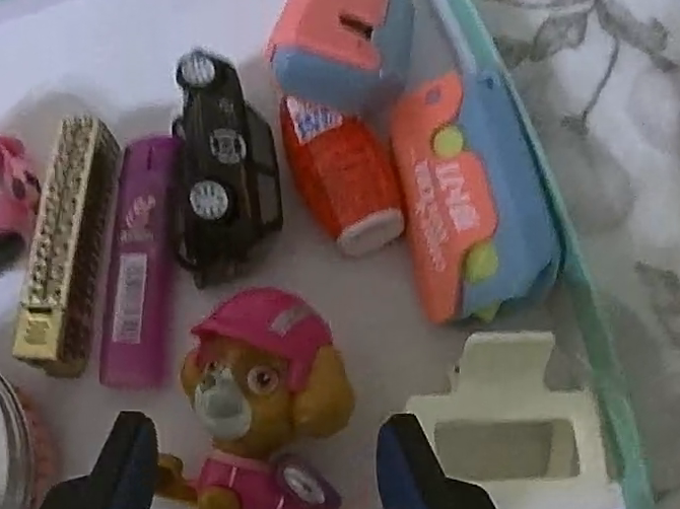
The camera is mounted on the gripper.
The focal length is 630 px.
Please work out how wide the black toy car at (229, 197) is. 0.028 m
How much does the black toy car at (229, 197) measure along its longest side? 0.066 m
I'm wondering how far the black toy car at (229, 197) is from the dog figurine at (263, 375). 0.048 m
